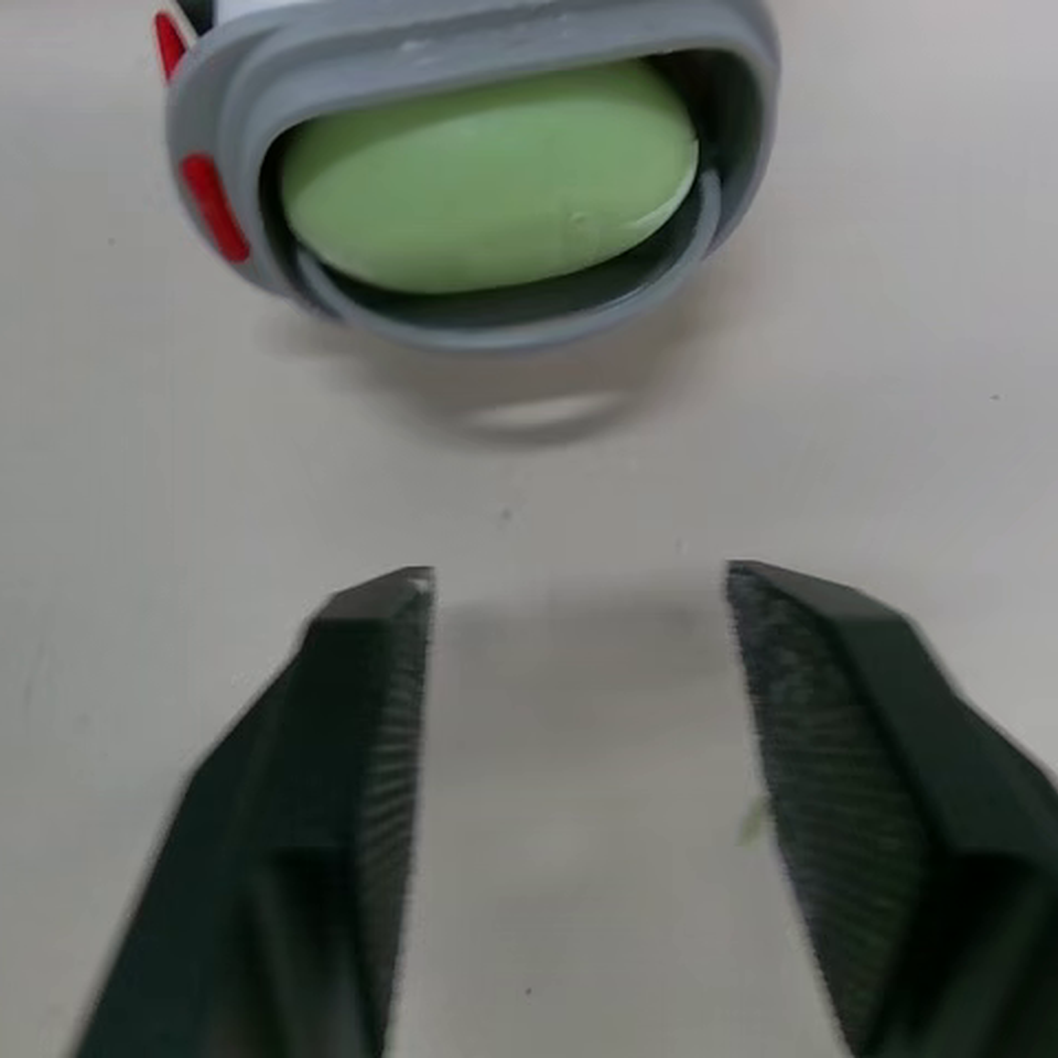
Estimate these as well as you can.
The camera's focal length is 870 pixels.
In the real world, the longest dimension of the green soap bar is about 1.8 inches.
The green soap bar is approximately 0.8 inches in width.
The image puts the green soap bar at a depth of 3.6 inches.
